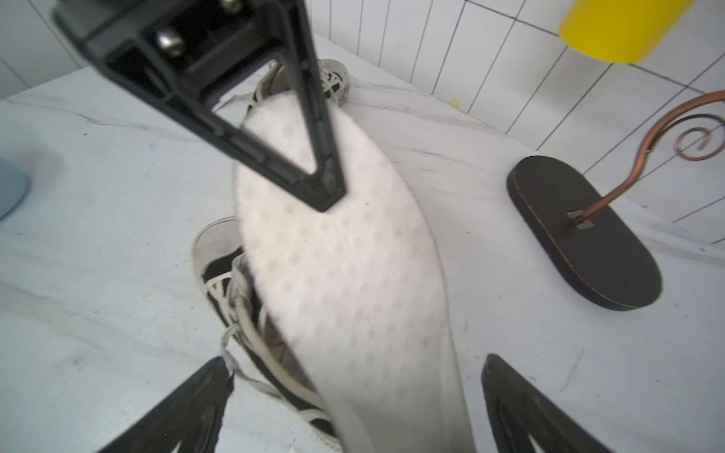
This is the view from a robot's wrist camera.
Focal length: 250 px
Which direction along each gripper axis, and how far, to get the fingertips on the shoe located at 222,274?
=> Left 0.121 m / down 0.054 m / forward 0.127 m
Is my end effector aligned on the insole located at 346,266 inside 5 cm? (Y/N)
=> Y
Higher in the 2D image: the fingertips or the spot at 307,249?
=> The spot at 307,249
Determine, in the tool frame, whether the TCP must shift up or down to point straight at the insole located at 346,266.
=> Up
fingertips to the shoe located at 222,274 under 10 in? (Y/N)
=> Y
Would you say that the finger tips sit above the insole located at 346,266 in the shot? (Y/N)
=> N
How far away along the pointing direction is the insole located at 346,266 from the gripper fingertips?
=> About 0.029 m
